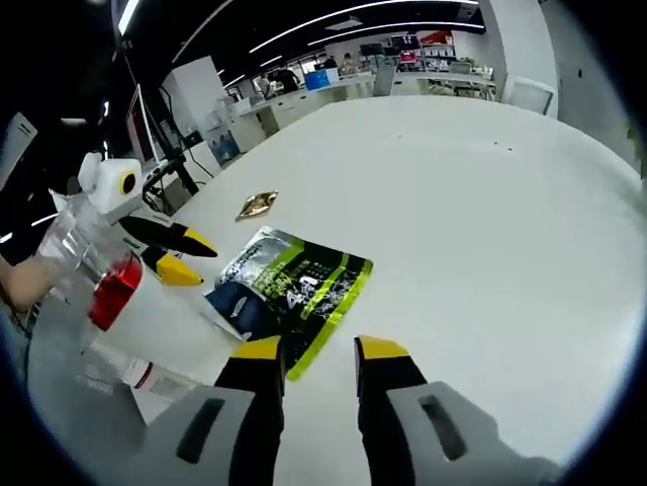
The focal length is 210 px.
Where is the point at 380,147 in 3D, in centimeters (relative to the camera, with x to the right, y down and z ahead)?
(10.8, -17.3, 34.9)

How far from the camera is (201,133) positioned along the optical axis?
121.26 inches

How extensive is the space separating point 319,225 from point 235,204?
0.201 m

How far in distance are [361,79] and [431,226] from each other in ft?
8.871

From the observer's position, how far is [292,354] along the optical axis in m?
0.142

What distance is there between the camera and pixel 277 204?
1.004 ft

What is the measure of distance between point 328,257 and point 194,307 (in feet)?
0.536

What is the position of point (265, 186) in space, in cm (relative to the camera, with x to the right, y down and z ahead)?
(-10.1, -10.1, 36.8)

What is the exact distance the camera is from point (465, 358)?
0.327ft

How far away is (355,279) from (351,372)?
0.076 metres

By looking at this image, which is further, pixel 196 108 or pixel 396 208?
pixel 196 108

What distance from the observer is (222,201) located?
0.391 metres

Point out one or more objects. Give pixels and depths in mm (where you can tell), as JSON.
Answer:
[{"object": "red-collared clear bottle", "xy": [106, 289]}, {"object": "sachet", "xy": [292, 292], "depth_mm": 183}]

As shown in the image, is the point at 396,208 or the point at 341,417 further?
the point at 396,208

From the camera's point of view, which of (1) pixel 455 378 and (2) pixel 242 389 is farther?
(1) pixel 455 378

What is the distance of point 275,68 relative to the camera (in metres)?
3.924

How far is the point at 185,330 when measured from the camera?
0.609ft

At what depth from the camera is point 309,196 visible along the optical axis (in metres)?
0.292
